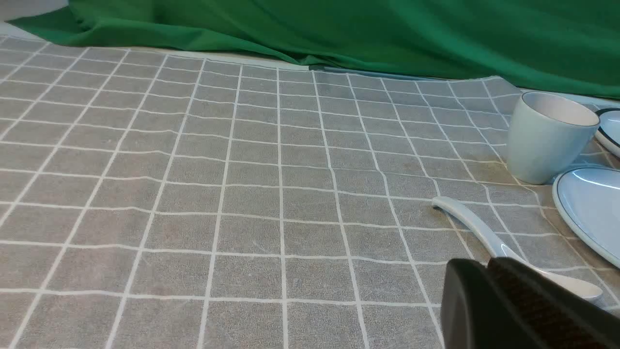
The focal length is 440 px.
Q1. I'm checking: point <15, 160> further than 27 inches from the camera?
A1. no

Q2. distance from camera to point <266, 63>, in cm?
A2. 58.0

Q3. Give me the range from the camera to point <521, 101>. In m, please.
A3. 0.415

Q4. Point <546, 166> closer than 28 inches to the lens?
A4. yes

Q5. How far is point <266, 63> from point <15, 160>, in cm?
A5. 32.3

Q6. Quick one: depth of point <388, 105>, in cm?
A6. 53.5

